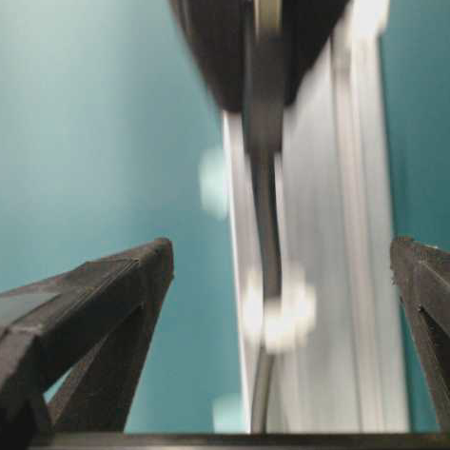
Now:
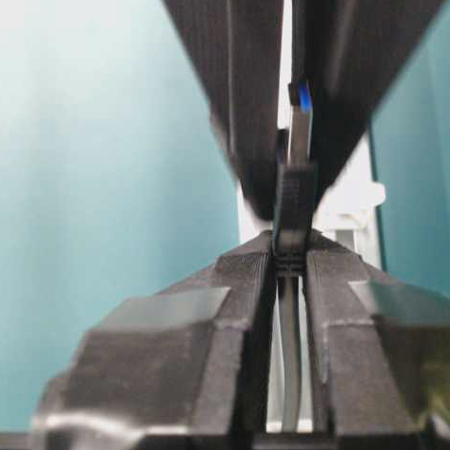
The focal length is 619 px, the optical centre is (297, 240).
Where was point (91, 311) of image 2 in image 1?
[76, 215]
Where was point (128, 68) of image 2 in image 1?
out of view
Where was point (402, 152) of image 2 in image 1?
[411, 43]
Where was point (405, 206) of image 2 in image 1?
[415, 102]
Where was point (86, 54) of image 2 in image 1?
out of view
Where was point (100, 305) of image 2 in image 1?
[85, 209]
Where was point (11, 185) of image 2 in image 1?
out of view
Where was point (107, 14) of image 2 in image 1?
out of view
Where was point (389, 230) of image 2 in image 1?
[397, 128]
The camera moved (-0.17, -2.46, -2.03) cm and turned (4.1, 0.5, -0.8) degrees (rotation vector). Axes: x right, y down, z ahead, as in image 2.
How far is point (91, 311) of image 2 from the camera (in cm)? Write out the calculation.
In image 1: (76, 215)
Lens distortion: small
With the camera's turn undone = (76, 215) rotated by (-4.1, -0.5, 0.8) degrees = (70, 256)
Shift in y = 256 − 311 = -55 px
Pixels from centre = 256 − 240 = 16 px
Depth = (focal length × move down − pixels from centre × move ahead) / shift = (619 × (-2.46) − 16 × (-2.03)) / (-55) = (-1522.74 − (-32.48)) / (-55) = -1490.26 / (-55) = 27.1 cm
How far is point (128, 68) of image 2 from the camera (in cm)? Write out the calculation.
In image 1: out of view, so can't triangulate
Estimated depth ≈ 28.7 cm
